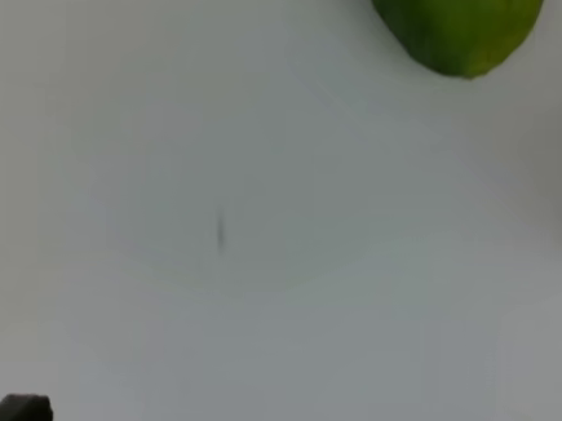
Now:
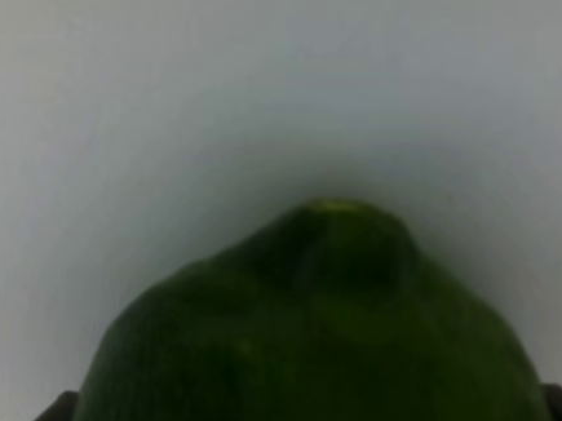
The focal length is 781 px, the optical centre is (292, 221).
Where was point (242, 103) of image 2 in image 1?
out of view
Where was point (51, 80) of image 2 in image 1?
out of view
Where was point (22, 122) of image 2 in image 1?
out of view
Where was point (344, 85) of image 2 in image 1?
out of view
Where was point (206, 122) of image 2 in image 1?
out of view
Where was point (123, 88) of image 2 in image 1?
out of view
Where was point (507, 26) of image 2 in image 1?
out of view
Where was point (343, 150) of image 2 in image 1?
out of view
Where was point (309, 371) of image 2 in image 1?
out of view
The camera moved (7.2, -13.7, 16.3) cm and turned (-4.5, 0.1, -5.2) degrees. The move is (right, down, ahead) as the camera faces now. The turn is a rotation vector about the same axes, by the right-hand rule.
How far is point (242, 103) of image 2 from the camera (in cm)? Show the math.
Same point in image 1: out of view, so can't triangulate
Depth ≈ 10.8 cm
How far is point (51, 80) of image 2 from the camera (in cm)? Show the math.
Same point in image 1: out of view, so can't triangulate
Depth ≈ 10.6 cm
